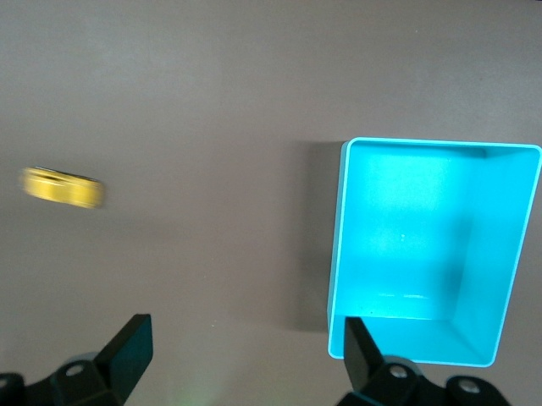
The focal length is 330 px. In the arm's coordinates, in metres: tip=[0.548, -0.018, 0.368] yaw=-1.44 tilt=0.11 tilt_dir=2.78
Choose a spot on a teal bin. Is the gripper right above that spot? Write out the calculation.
Teal bin: pixel (432, 220)
Going straight down, the gripper lands at: (276, 192)
Error right in the picture ≈ 0.249 m
Error up in the picture ≈ -0.046 m
Picture right, in the arm's axes = (cos(yaw), sin(yaw)) = (cos(-1.44), sin(-1.44)) = (0.130, -0.991)
Picture up, in the arm's axes = (-sin(yaw), cos(yaw)) = (0.991, 0.130)
Move = error right × picture right + error up × picture up = 0.249 × (0.130, -0.991) + (-0.046) × (0.991, 0.130) = (-0.013, -0.253) m
Target = tip + move = (0.548, -0.018) + (-0.013, -0.253) = (0.535, -0.271) m
Length of the move = √((-0.013)² + (-0.253)²) = 0.253 m
Lined up (within 0.02 m)? 0.253 ≥ 0.02, so no
